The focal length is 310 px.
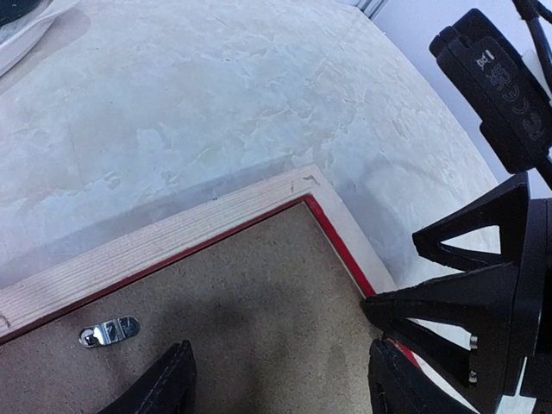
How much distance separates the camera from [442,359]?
107mm

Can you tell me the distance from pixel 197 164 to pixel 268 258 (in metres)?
0.061

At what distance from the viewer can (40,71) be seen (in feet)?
0.428

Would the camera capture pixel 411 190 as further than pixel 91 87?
Yes

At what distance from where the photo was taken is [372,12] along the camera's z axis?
1.521 feet

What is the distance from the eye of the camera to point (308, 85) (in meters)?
0.227

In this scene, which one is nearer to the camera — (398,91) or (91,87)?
(91,87)

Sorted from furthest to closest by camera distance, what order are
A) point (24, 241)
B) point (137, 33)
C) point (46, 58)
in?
1. point (137, 33)
2. point (46, 58)
3. point (24, 241)

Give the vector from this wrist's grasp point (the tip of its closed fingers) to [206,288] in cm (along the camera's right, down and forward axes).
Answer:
(-2.8, -2.0, 1.8)

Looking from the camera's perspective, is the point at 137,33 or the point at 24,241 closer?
the point at 24,241

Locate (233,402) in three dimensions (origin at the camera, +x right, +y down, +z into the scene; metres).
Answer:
(-0.016, 0.072, 0.097)

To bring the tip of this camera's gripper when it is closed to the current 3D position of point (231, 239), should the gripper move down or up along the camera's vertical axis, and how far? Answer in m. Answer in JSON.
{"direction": "up", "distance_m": 0.038}

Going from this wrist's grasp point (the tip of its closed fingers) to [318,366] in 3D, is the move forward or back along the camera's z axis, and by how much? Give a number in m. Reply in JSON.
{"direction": "forward", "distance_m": 0.023}

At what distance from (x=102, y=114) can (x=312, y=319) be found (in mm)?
147

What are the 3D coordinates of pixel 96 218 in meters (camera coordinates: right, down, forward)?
(-0.078, 0.005, 0.116)

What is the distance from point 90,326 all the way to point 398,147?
25.1cm

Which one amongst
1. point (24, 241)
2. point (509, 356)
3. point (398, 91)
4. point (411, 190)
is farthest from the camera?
point (398, 91)

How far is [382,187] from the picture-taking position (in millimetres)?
209

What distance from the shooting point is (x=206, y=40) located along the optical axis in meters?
0.202

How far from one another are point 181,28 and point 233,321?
20.9 centimetres

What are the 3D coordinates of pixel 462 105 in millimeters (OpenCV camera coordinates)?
(292, -160, 399)

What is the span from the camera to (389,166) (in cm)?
22.5

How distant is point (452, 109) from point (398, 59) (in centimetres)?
13.4

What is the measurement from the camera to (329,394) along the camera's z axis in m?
0.113

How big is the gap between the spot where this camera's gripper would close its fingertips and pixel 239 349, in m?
0.020

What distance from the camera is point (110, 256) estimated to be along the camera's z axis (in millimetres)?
99

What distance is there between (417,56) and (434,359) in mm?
513
